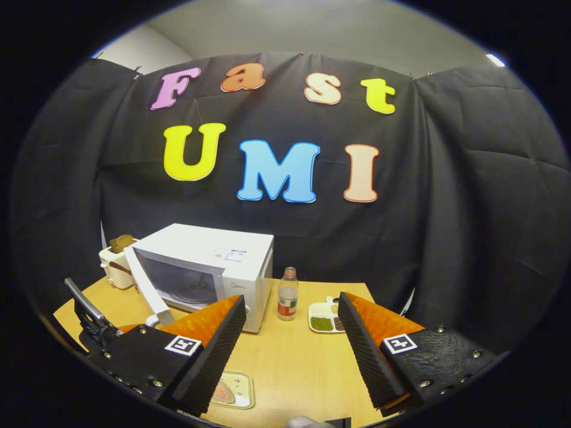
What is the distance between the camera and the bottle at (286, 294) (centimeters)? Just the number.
47.8
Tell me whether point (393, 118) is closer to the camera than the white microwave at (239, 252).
No.
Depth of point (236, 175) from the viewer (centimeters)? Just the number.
78.4
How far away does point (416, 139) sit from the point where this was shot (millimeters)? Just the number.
706
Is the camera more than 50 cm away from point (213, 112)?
Yes.
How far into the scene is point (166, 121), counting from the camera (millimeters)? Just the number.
726
